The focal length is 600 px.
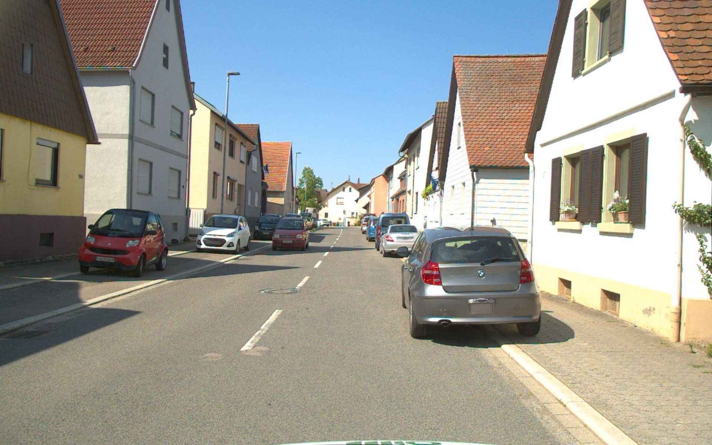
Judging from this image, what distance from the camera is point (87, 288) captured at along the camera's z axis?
39.8 feet

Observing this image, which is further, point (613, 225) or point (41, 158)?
point (41, 158)

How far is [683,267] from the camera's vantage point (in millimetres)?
7701

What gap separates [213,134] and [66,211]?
18.4m

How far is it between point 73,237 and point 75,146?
2.67m

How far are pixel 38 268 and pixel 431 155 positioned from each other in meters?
23.3

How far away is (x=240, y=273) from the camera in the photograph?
54.7 ft

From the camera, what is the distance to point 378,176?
79120mm

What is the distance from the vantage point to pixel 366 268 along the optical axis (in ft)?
62.7

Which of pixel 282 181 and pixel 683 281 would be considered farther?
pixel 282 181

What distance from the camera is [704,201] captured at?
7.56 meters

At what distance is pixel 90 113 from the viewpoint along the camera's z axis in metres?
18.6

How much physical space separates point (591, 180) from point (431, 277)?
4.90 m

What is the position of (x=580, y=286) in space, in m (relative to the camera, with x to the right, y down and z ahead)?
(4.10, 1.20, 11.19)

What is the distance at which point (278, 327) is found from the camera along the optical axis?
340 inches

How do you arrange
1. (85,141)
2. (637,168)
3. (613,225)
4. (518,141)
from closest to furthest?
1. (637,168)
2. (613,225)
3. (85,141)
4. (518,141)

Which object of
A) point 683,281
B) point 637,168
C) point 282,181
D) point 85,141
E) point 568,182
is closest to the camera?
point 683,281

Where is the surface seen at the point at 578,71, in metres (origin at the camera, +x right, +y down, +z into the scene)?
(4.24, -2.76, 11.71)

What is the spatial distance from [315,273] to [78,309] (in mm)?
7951

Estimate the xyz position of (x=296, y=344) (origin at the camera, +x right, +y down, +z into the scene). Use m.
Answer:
(-0.82, 1.51, 7.57)

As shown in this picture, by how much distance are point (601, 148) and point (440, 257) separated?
15.4 ft

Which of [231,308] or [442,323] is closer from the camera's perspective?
[442,323]

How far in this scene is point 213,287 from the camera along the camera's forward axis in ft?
43.6
